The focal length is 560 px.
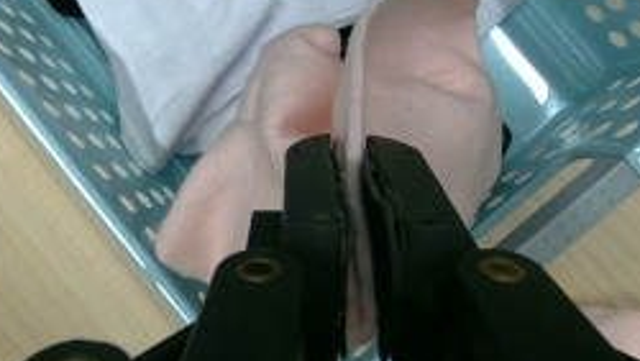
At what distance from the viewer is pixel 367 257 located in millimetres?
94

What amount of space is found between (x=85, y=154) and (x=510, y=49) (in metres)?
0.193

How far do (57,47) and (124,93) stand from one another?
0.042 metres

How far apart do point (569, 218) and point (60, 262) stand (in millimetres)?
225

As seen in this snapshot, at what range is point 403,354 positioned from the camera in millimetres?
82

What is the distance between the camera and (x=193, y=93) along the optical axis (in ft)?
0.770

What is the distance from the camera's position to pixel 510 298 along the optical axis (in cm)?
6.6

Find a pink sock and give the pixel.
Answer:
(398,83)

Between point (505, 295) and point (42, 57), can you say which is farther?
point (42, 57)

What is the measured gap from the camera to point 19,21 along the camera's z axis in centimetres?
23.3

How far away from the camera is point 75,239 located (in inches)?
10.51

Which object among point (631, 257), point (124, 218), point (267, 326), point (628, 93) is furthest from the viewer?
point (631, 257)

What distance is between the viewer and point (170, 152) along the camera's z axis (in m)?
0.237

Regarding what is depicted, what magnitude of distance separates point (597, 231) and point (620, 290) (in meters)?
0.029

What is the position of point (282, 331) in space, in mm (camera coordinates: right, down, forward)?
(-4, 16, 62)

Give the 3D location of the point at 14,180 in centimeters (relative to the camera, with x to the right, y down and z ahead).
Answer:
(-15.1, 0.0, 26.7)

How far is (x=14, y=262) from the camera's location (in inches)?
10.54

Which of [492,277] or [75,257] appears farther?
[75,257]
